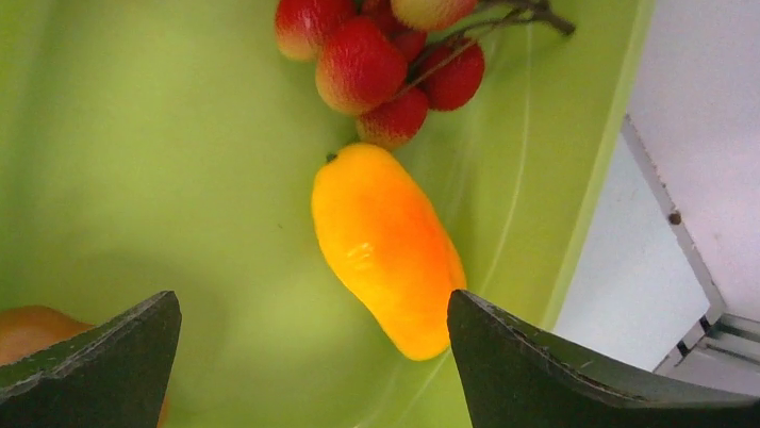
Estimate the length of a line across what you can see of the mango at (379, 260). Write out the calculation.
True span ≈ 5.8 cm
Opposite edges: (346, 288), (437, 214)
Apparent span = √((437 - 346)² + (288 - 214)²) = 117 px
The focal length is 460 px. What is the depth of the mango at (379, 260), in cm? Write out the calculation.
Depth = focal length × true span / apparent span = 460 × 5.8 / 117 = 22.8 cm
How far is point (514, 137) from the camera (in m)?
0.249
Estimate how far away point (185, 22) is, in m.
0.219
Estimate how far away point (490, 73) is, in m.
0.259
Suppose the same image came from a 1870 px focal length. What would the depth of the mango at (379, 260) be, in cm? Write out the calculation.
Depth = focal length × true span / apparent span = 1870 × 5.8 / 117 = 92.7 cm
